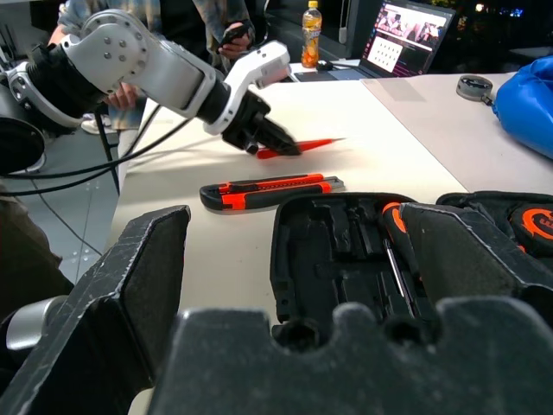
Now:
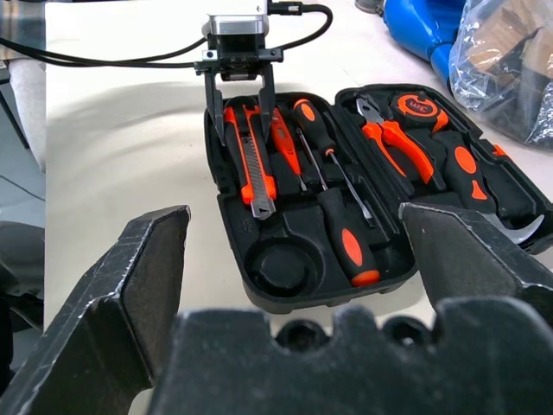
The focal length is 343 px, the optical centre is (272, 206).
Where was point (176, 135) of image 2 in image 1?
[241, 233]
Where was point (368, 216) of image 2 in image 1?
hidden
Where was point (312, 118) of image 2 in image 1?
[404, 229]
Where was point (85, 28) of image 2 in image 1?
hidden
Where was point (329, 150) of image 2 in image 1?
hidden
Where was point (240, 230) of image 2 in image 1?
hidden
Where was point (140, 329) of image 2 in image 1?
on the gripper
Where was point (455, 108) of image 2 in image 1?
out of view
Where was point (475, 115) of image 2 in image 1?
out of view
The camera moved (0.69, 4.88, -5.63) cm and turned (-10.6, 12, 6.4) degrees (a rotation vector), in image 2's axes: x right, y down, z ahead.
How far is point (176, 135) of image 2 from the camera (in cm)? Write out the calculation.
Same point in image 1: (241, 233)
Lens distortion: small
With the camera's turn undone = (241, 233) rotated by (10.6, -12, -6.4) degrees = (166, 177)
Parallax in y = 177 - 135 = 42 px
Pixels from centre = 177 - 206 = -29 px
Depth = (focal length * move down - pixels from centre * move ahead) / parallax = (343 * 4.88 - (-29) * (-5.63)) / 42 = (1673.84 - 163.27) / 42 = 1510.57 / 42 = 36.0 cm
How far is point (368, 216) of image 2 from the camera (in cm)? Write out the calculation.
Same point in image 1: hidden, so can't triangulate
Depth by eye ~ 28.7 cm
